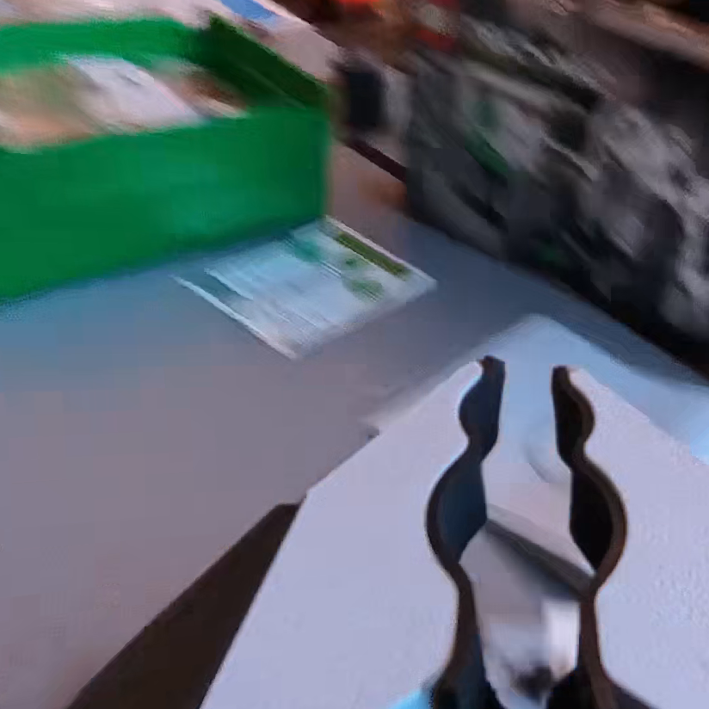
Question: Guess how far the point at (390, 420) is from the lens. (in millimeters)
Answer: About 448 mm.

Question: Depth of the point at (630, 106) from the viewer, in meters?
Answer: Close to 0.447 m.

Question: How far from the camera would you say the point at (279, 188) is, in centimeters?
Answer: Roughly 60.0 cm.

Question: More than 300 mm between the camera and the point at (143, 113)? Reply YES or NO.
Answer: YES

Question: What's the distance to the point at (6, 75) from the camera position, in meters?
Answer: Depth: 0.664 m.

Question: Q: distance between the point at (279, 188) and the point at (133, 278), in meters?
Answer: Just about 0.128 m.

